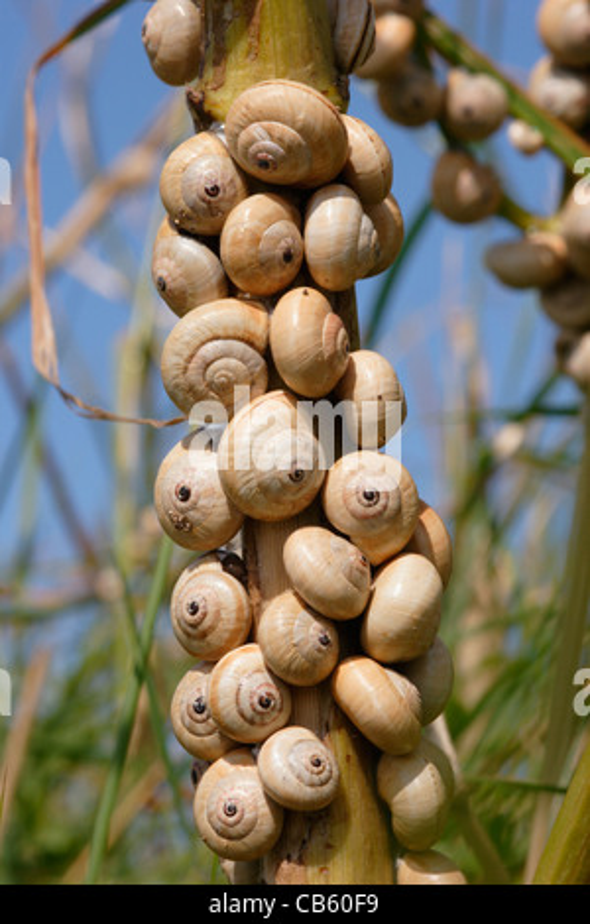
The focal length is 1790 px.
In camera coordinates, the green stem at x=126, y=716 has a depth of 24 centimeters.
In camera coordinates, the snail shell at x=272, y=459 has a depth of 21 centimeters.
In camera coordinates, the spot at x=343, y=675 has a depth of 21 centimeters.
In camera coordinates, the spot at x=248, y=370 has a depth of 22 centimeters.
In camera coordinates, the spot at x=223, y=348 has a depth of 21 centimeters.
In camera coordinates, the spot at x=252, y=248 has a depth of 21 centimeters.
